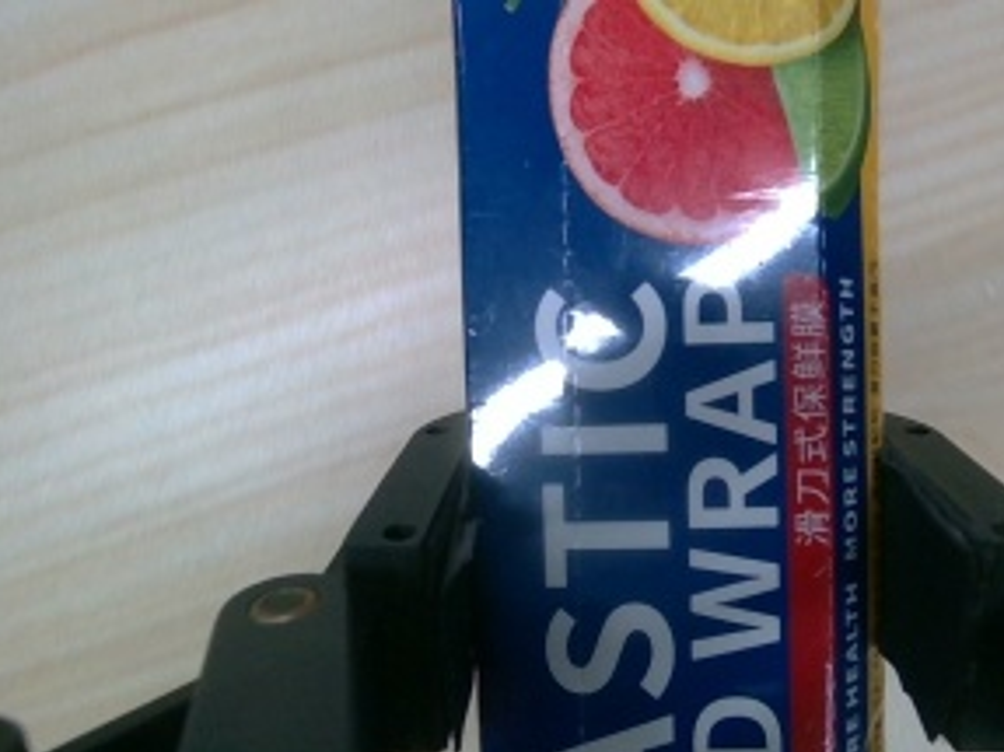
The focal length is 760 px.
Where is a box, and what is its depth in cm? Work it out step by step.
Pixel: (666, 183)
Endpoints: (472, 421), (874, 415)
Size in pixels = √((874 - 472)² + (421 - 415)²) = 402 px
Real size ≈ 4.5 cm
Distance from the camera = focal length · real size / size in pixels = 760 · 4.5 / 402 = 8.5 cm
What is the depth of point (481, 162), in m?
0.085
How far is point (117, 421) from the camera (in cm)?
13.2
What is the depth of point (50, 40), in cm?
12.7
